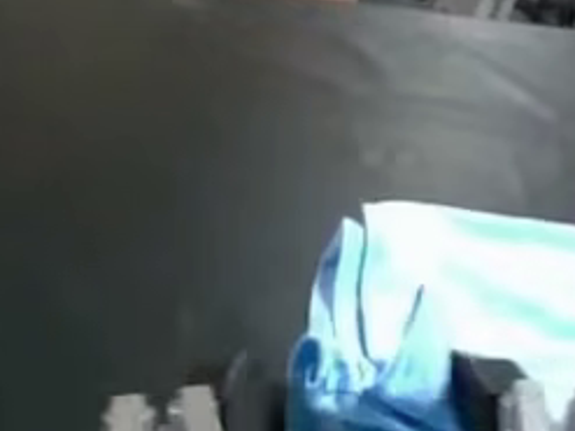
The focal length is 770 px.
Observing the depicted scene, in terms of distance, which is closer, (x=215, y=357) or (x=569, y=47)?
(x=215, y=357)

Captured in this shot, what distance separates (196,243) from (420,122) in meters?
0.16

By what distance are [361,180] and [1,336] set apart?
169 millimetres

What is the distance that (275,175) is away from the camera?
1.125 feet

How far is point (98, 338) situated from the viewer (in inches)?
9.77

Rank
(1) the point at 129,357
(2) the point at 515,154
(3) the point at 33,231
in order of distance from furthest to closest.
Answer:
(2) the point at 515,154 > (3) the point at 33,231 > (1) the point at 129,357

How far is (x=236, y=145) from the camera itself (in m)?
0.36

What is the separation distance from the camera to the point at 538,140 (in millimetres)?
396

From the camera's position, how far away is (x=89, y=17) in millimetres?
491

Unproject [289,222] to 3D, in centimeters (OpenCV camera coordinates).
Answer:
(0.1, 0.3, 31.3)

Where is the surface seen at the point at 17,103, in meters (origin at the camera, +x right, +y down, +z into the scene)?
(-0.133, -0.055, 0.381)

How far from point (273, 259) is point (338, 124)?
0.405 feet

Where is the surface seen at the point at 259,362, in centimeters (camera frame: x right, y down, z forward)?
(-0.9, 4.6, 24.3)

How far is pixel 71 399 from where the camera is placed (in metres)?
0.23

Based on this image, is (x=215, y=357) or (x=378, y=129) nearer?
(x=215, y=357)

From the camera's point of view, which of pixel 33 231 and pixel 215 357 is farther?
pixel 33 231

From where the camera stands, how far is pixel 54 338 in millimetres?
247

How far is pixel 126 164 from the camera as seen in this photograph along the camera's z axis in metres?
0.34

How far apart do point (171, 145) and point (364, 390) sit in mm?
172

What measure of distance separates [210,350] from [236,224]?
0.07 meters

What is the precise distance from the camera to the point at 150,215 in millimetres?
310

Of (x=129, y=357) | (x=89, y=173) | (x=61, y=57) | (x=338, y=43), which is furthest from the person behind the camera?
(x=338, y=43)

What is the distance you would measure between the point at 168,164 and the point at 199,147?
0.069ft
